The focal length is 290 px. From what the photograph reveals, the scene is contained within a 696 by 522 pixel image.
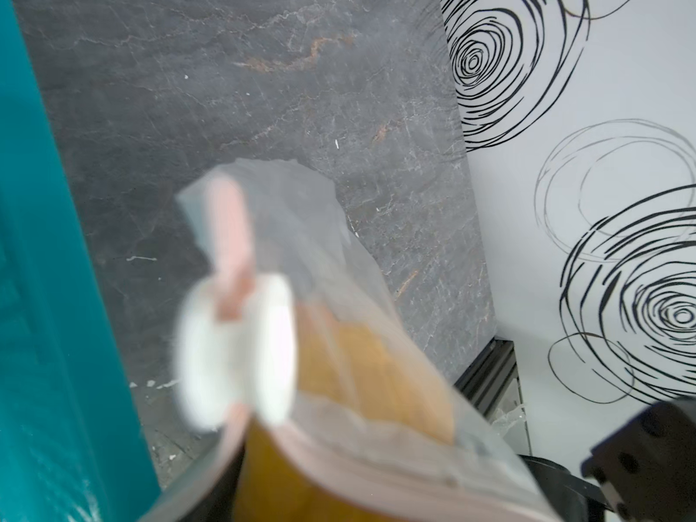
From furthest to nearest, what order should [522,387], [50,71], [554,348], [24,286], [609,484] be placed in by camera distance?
[522,387] → [554,348] → [50,71] → [609,484] → [24,286]

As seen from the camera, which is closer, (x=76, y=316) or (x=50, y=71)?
(x=76, y=316)

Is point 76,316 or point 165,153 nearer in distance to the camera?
point 76,316

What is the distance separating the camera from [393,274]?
1.158 ft

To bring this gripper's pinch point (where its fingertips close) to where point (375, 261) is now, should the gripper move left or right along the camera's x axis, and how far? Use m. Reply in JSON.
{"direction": "right", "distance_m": 0.034}

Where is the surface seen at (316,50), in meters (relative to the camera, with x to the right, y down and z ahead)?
(-0.032, -0.197, 0.293)

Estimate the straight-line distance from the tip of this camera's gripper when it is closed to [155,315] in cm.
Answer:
14.2

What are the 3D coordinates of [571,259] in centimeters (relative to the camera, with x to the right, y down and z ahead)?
(38.6, -0.2, 52.1)

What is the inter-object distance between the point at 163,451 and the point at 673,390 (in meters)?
0.692

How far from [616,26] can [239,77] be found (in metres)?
0.549

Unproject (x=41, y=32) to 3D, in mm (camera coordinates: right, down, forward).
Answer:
(-162, -113, 149)

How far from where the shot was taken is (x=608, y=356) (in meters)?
0.516

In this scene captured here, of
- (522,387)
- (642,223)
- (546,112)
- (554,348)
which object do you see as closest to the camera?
(642,223)

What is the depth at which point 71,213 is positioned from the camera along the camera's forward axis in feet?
0.245

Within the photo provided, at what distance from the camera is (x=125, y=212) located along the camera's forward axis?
169 millimetres

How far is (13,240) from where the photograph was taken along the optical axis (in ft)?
0.222

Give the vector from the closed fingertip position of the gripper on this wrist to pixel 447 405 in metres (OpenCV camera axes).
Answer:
(0.037, -0.006, 0.005)

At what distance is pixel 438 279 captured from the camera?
429mm

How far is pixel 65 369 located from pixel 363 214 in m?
0.277

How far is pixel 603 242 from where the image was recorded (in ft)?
1.610

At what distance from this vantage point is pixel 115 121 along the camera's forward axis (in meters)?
0.169

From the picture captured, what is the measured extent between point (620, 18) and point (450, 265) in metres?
0.405

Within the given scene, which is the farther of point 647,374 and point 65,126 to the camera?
point 647,374

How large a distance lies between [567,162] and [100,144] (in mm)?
618

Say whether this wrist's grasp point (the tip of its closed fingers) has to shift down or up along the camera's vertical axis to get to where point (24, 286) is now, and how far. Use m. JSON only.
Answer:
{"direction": "up", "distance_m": 0.045}

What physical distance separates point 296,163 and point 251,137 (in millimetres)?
45

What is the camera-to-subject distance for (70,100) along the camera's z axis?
15.5 centimetres
